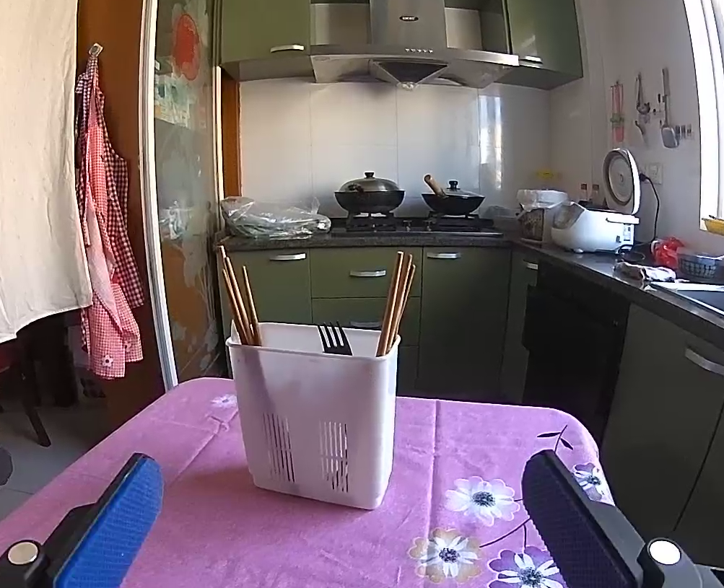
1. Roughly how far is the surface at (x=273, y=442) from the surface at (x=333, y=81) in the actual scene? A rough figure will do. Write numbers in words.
seven feet
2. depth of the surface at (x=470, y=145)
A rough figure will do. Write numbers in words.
eight feet
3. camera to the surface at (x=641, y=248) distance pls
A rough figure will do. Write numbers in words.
five feet
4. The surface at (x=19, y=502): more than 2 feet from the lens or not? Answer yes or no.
yes
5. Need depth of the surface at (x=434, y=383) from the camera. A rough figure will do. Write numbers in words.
seven feet
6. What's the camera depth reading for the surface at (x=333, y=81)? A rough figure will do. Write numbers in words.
seven feet
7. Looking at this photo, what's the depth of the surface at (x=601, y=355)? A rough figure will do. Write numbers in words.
four feet
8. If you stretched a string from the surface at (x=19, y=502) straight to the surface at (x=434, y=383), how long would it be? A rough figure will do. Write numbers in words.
six feet
